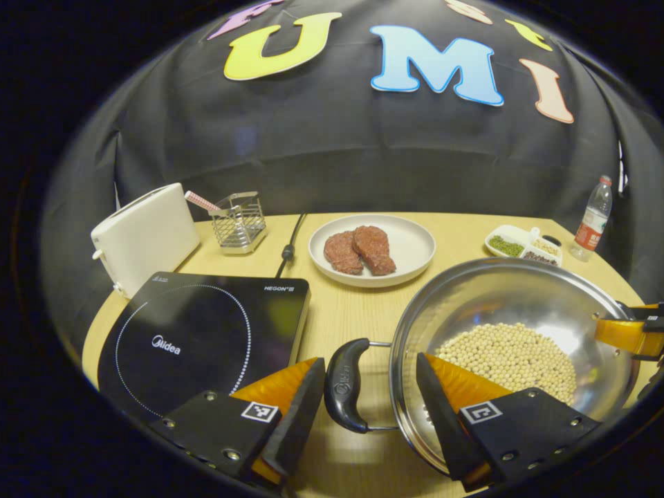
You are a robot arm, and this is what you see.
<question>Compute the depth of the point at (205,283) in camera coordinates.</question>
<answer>roughly 264 millimeters</answer>
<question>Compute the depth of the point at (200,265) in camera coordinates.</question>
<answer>roughly 414 millimeters</answer>
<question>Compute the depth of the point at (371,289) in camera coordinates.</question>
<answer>roughly 309 millimeters</answer>
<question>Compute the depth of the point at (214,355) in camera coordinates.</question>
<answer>roughly 168 millimeters</answer>
